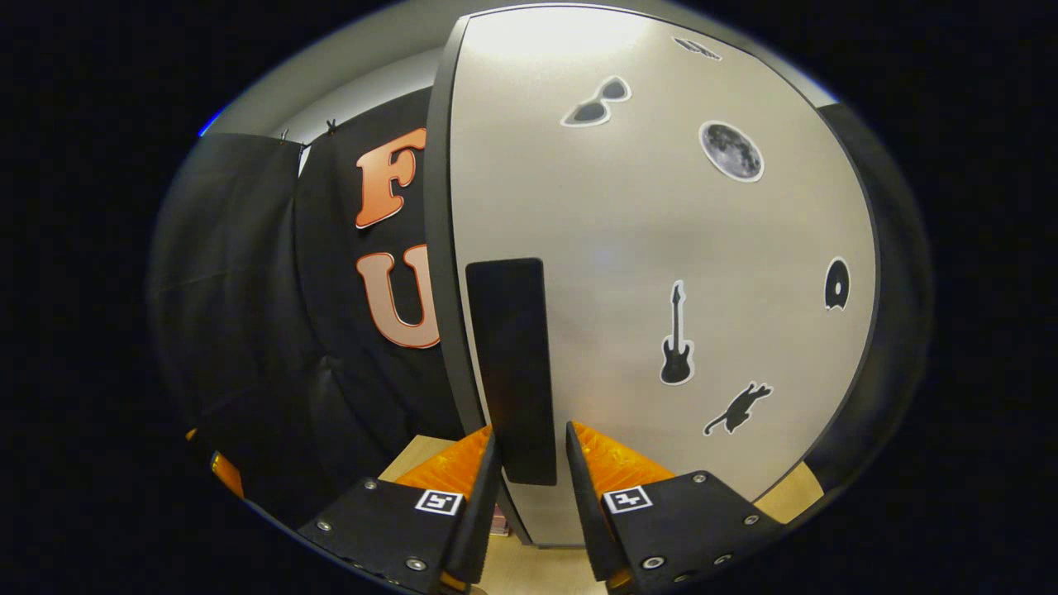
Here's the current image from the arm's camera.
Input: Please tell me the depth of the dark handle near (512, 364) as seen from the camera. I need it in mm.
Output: 112 millimeters
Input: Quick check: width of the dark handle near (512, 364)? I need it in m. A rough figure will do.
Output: 0.03 meters
